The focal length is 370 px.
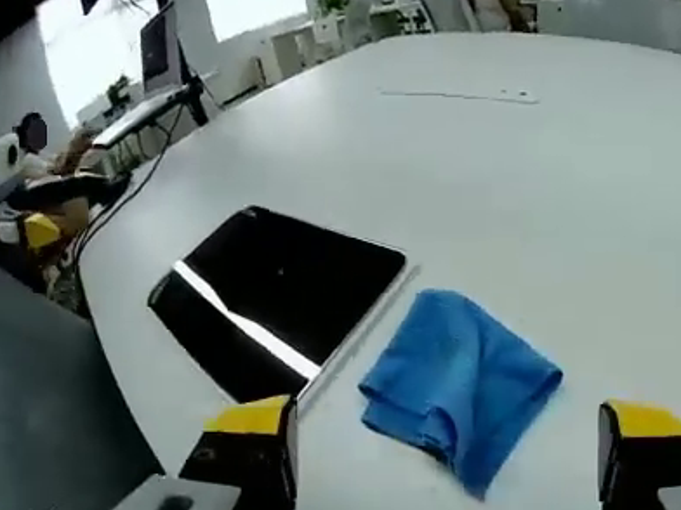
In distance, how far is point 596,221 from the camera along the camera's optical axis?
0.775 feet

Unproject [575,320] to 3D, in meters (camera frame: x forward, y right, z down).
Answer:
(0.184, 0.139, 0.041)

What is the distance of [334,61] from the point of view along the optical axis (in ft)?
3.465

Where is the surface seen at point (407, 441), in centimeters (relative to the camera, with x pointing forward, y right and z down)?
(16.7, 3.0, 9.6)

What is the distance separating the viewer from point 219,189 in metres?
0.484

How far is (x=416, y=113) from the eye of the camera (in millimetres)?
498

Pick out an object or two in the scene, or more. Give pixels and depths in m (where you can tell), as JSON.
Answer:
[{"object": "cloth", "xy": [459, 373], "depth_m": 0.164}, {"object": "mirror", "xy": [278, 295]}]

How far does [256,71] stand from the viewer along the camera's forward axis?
4448 millimetres

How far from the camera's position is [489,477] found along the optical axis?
0.445 feet

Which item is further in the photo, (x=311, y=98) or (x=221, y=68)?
(x=221, y=68)

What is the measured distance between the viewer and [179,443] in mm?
206

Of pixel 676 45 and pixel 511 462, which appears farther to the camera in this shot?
pixel 676 45

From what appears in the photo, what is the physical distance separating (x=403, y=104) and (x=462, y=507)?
54.2cm

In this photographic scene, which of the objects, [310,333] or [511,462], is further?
[310,333]

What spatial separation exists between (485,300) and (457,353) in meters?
0.057

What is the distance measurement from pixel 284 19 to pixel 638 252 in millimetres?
5347

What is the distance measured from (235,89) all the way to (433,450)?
5.020 meters

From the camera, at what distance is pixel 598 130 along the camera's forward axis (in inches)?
13.40
